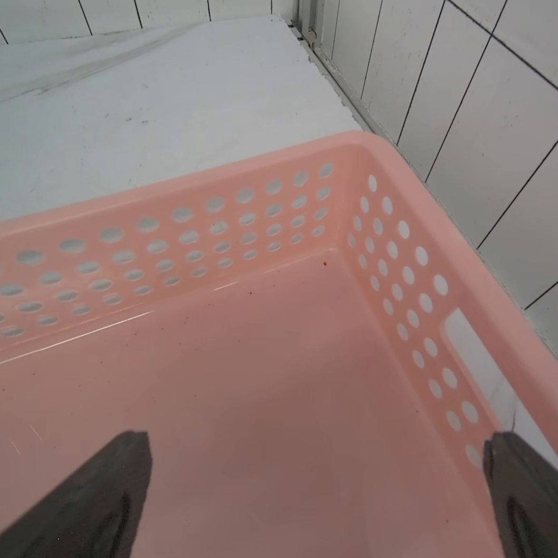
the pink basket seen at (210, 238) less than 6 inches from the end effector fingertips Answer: Yes.
